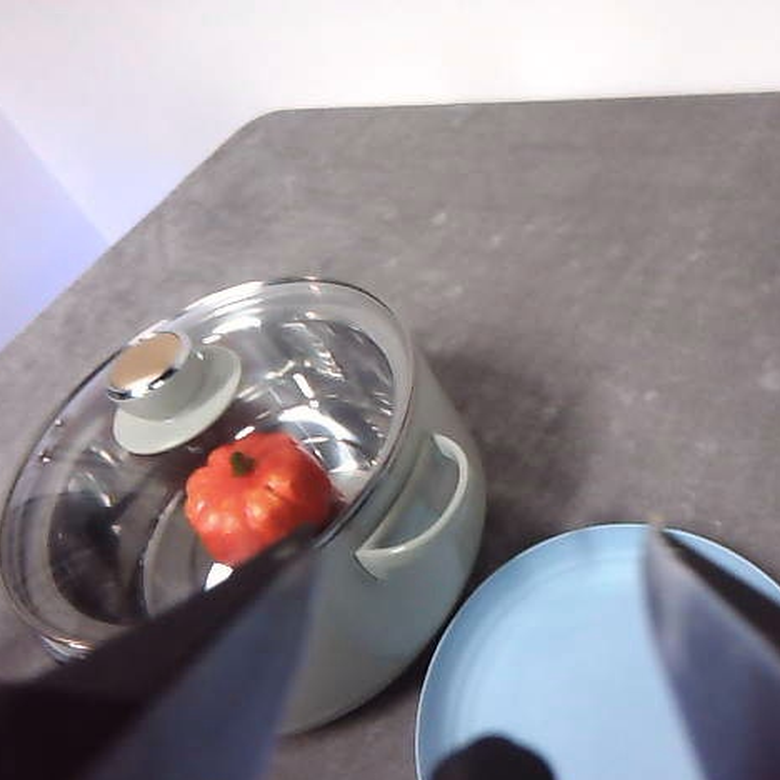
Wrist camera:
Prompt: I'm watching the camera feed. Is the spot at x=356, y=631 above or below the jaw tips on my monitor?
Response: below

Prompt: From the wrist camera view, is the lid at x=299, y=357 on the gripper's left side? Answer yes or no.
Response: yes

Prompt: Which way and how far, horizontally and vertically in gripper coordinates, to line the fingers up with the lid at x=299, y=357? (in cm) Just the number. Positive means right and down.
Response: [-11.5, 7.6]

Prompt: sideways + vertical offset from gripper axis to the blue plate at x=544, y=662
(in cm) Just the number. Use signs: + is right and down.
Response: [3.4, 20.3]

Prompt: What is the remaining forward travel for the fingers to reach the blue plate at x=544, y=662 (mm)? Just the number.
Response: 206

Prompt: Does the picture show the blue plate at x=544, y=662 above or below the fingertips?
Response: below

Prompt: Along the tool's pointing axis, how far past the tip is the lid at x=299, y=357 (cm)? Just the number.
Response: 34.0

